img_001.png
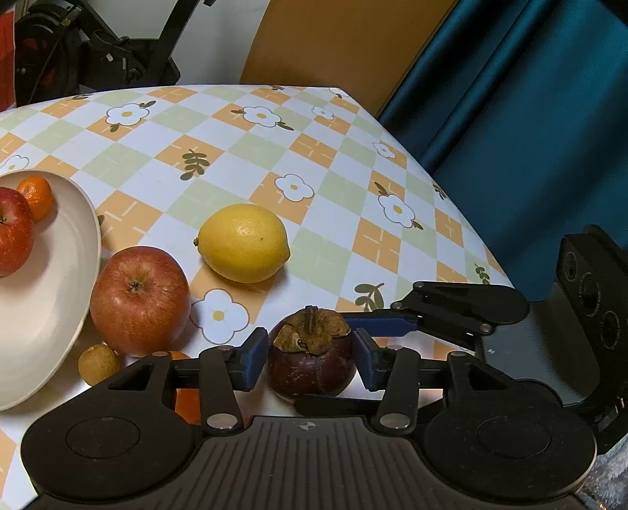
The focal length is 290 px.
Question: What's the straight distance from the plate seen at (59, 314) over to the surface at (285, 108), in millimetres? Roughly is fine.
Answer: 389

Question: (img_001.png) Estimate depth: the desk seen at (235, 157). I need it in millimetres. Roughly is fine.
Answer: 292

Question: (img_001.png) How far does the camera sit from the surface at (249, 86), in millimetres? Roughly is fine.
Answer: 410

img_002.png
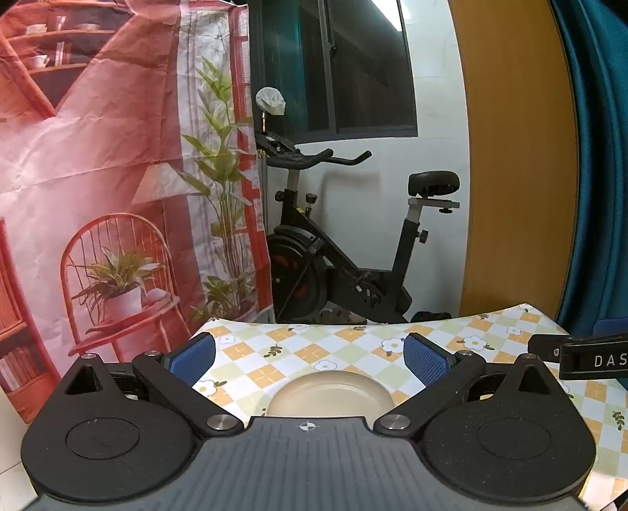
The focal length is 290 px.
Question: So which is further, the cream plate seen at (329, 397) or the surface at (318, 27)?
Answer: surface at (318, 27)

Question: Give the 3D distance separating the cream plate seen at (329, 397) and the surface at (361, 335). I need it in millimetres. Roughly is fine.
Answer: 210

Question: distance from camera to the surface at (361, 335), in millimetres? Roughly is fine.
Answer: 629

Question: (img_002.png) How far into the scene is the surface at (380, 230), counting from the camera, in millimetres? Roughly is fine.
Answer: 1438

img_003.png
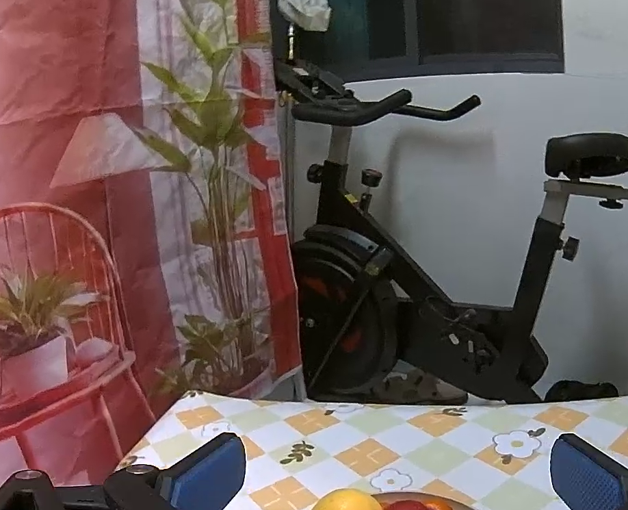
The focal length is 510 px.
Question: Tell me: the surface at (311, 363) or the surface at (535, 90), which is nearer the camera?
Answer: surface at (535, 90)

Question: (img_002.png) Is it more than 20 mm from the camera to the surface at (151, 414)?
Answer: Yes

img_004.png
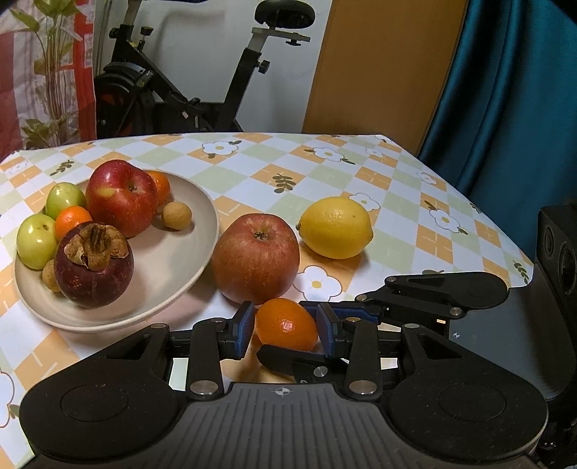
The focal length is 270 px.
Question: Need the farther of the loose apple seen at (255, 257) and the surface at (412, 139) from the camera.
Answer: surface at (412, 139)

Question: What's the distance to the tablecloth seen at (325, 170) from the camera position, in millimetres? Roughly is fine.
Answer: 384

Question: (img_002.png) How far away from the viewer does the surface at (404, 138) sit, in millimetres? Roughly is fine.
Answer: 1227

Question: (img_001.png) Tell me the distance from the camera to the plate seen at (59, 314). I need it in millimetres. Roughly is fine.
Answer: 140

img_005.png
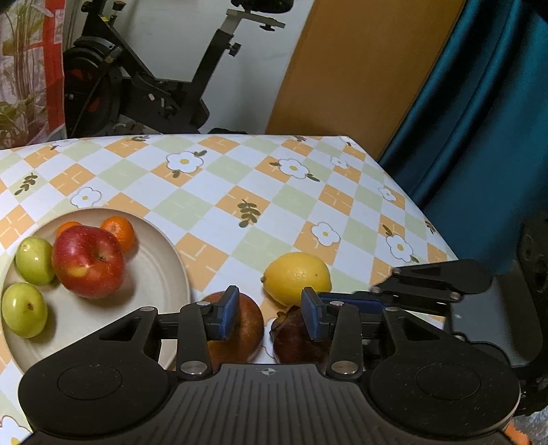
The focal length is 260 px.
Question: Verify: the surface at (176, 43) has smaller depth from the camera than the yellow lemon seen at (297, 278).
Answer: No

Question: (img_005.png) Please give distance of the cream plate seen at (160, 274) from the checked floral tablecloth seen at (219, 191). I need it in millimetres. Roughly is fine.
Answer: 147

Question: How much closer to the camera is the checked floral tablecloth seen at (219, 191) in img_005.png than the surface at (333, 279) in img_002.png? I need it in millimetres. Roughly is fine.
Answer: 1032

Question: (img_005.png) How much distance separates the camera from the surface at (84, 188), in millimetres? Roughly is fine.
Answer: 266

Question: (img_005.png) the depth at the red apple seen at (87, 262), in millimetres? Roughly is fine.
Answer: 155

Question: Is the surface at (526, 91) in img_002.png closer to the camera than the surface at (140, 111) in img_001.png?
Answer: No

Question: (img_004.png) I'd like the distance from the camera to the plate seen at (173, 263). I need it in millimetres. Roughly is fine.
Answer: 204

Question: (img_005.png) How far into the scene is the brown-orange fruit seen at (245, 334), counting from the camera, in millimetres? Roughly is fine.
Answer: 167

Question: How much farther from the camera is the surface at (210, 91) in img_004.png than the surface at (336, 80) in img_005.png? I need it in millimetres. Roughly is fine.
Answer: 606

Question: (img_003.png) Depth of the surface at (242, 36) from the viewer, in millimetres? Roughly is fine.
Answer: 1135

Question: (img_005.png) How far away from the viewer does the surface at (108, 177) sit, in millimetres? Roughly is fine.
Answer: 292

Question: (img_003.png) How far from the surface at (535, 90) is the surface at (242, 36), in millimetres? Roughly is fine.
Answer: 750

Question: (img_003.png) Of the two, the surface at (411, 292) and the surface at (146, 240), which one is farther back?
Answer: surface at (411, 292)

